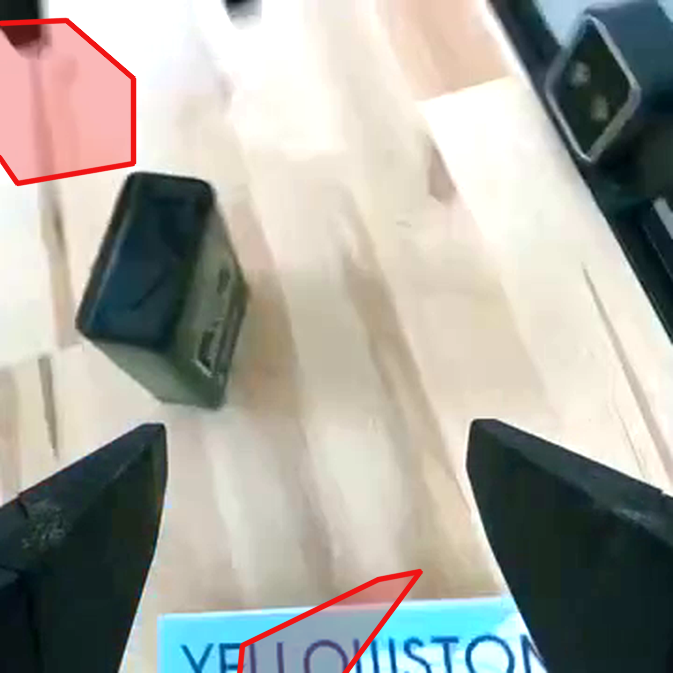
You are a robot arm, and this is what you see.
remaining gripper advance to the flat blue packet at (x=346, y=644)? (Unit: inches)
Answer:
about 2.4 in
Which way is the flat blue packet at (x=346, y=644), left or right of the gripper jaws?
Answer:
right
